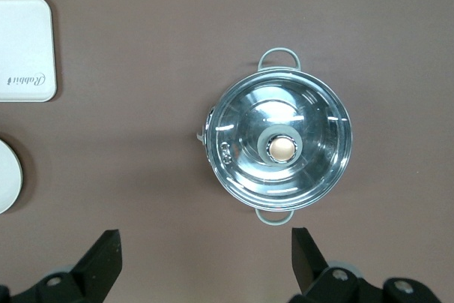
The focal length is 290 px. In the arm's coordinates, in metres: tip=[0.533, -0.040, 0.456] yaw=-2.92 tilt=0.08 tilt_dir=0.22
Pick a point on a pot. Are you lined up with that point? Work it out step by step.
Pot: pixel (279, 142)
Where the gripper would land: (235, 134)
Offset right in the picture ≈ 0.071 m
Offset up in the picture ≈ 0.006 m (measured parallel to the ground, though from here the point appears below the landing spot)
Picture right, in the arm's axes = (cos(yaw), sin(yaw)) = (cos(-2.92), sin(-2.92)) = (-0.976, -0.220)
Picture up, in the arm's axes = (-sin(yaw), cos(yaw)) = (0.220, -0.976)
Move = offset right × picture right + offset up × picture up = 0.071 × (-0.976, -0.220) + 0.006 × (0.220, -0.976) = (-0.068, -0.021) m
Goal = tip + move = (0.533, -0.040) + (-0.068, -0.021) = (0.465, -0.061) m
Distance to move = √((-0.068)² + (-0.021)²) = 0.071 m
Lined up (within 0.02 m)? 0.071 ≥ 0.02, so no
